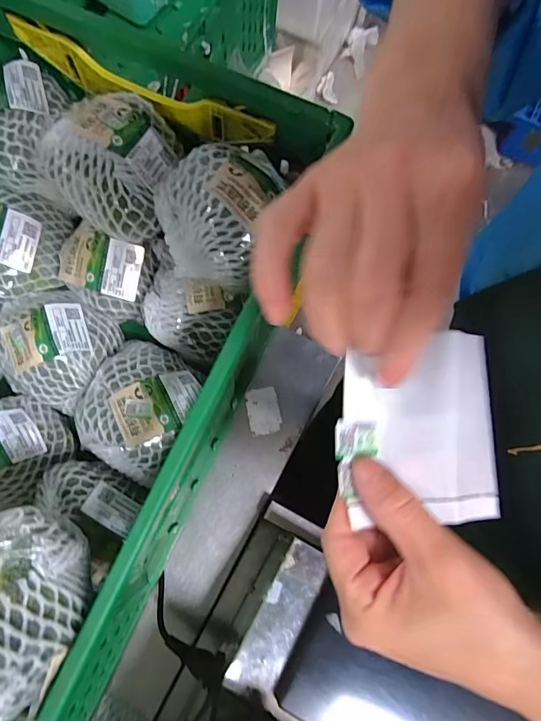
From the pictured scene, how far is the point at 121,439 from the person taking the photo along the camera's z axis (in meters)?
0.370

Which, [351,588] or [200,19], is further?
[200,19]

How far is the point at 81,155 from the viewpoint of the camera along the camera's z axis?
380 millimetres

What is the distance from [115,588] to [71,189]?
341mm

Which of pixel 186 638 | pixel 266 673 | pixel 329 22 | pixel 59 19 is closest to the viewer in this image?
pixel 266 673

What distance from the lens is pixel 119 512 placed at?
362mm

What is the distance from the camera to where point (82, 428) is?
0.385 metres

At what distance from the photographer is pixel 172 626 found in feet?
1.431

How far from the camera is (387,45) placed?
220 millimetres

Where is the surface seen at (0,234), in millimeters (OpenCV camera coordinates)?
(-273, -122, 427)

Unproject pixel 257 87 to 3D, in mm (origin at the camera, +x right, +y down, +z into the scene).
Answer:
(-12, -215, 375)

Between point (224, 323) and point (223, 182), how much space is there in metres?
0.129

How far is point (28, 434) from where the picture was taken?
0.383 m

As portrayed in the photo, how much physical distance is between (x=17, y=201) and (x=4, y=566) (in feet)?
1.201

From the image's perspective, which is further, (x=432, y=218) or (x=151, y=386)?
(x=151, y=386)

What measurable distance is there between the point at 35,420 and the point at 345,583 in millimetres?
350

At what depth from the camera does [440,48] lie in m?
0.215

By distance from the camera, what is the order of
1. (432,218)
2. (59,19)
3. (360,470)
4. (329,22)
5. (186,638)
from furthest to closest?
(329,22) → (186,638) → (59,19) → (360,470) → (432,218)

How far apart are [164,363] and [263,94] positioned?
243mm

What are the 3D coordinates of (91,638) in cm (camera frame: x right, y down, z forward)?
(-11.2, 17.6, 23.4)

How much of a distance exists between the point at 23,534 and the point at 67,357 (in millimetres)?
200

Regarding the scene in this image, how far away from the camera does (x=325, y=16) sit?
1.468 metres

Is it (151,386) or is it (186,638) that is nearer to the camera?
(151,386)
